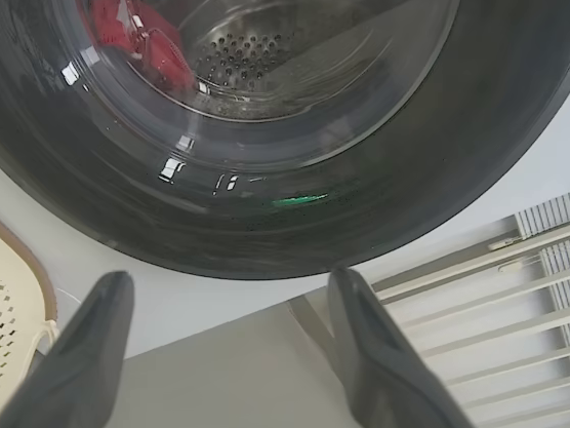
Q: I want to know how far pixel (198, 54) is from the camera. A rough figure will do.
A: 49cm
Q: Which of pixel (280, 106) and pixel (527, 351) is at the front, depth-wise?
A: pixel (280, 106)
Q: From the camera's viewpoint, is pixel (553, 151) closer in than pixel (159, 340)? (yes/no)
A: yes
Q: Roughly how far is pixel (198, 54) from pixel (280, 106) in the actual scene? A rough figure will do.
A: 9cm
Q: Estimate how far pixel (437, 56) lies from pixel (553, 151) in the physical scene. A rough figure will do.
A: 16cm
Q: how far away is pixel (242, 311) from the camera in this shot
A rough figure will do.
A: 58cm
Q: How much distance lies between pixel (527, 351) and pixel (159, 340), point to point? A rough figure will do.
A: 189cm
